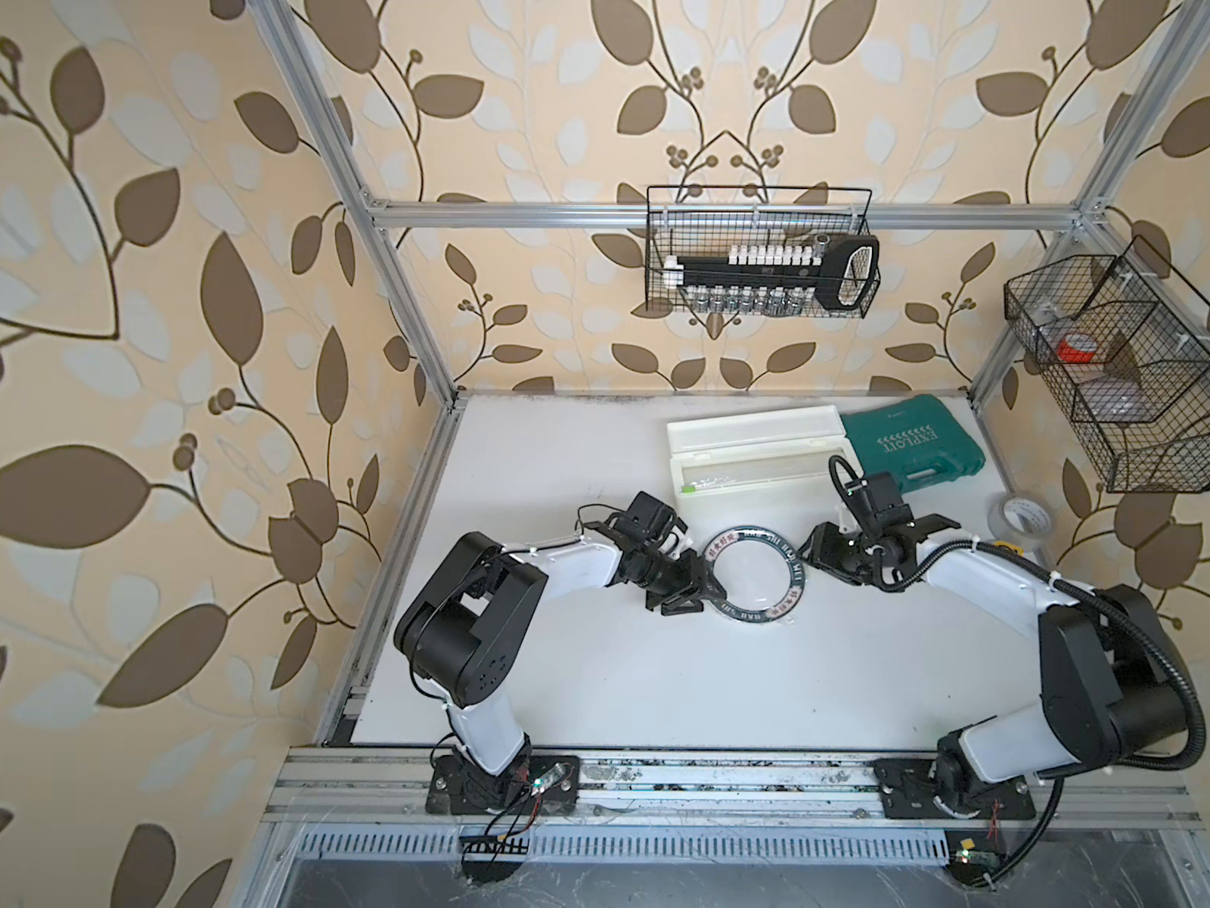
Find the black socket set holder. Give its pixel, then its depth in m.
(842, 272), 0.855 m
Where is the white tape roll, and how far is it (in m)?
(1016, 520), 1.025 m
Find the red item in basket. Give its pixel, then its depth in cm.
(1065, 352), 82.3 cm
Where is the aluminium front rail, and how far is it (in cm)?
(606, 787), 76.3 cm
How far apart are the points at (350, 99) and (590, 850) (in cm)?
110.0
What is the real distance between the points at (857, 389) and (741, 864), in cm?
92.5
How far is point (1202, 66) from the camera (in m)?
0.74
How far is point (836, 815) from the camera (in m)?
0.74
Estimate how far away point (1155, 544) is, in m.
0.82
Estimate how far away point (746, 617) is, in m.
0.89
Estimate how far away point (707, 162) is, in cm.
88.1
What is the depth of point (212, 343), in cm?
65.9
